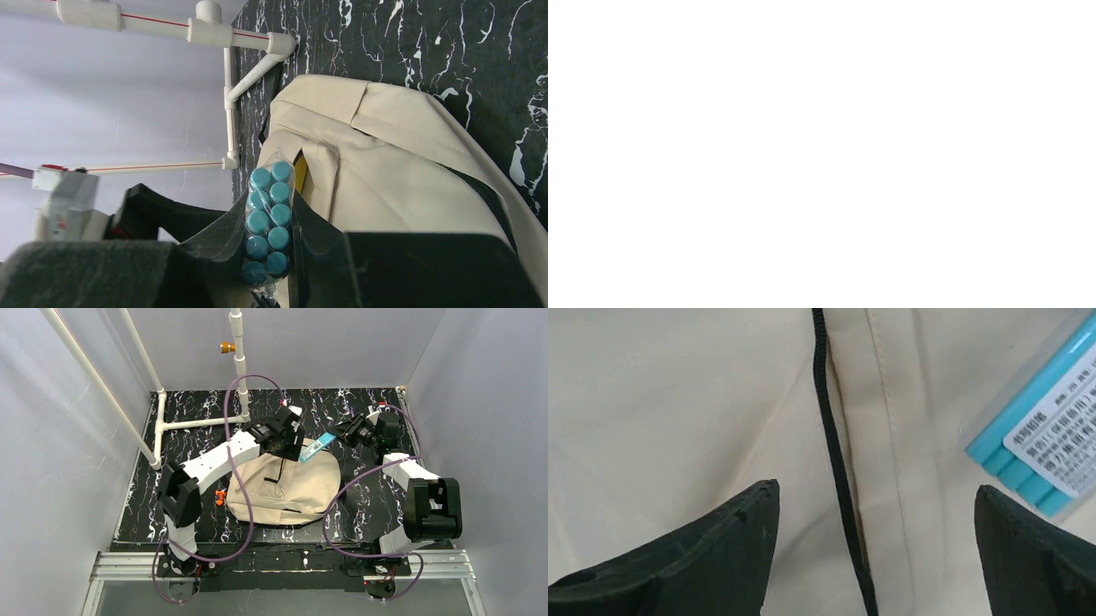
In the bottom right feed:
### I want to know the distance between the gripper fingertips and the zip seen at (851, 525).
Roughly 2.5 cm.

